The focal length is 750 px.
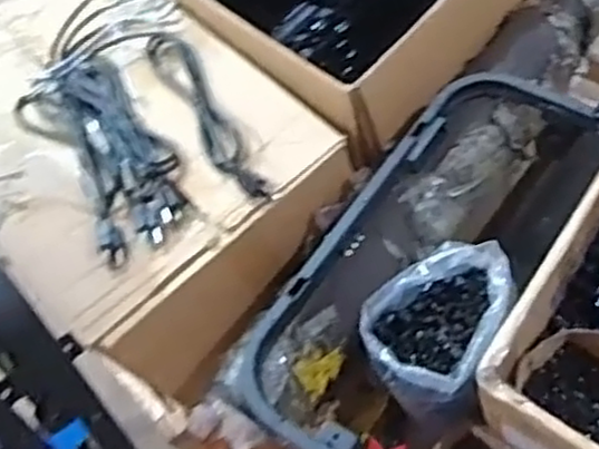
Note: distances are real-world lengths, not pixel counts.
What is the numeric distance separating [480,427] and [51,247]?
0.526 metres

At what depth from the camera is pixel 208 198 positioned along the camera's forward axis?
902mm

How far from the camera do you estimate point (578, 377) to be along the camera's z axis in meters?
0.860

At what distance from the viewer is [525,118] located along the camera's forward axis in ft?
2.974

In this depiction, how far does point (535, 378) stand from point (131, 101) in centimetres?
60.7

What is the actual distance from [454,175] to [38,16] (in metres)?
0.633

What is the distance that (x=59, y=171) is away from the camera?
945 millimetres

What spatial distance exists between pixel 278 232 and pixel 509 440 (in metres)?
0.359

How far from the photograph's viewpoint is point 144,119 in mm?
984

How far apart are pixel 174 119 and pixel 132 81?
9.2 centimetres

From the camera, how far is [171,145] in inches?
37.50

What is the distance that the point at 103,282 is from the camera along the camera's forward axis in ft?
2.904

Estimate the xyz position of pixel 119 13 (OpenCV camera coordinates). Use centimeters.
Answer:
(-22.7, -28.1, 106.3)

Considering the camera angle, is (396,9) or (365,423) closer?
(365,423)

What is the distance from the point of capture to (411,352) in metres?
0.831

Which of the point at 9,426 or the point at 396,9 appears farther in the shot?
the point at 396,9

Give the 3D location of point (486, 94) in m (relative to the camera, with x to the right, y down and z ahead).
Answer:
(0.231, -0.162, 0.897)

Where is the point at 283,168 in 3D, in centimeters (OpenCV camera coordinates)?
(-1.3, -6.4, 88.4)

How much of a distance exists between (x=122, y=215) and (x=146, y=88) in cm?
18.7

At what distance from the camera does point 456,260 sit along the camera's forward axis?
857 mm

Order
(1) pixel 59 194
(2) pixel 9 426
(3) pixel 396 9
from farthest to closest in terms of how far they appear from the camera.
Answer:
1. (3) pixel 396 9
2. (1) pixel 59 194
3. (2) pixel 9 426

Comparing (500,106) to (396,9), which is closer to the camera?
(500,106)

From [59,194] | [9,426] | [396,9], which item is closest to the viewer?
[9,426]
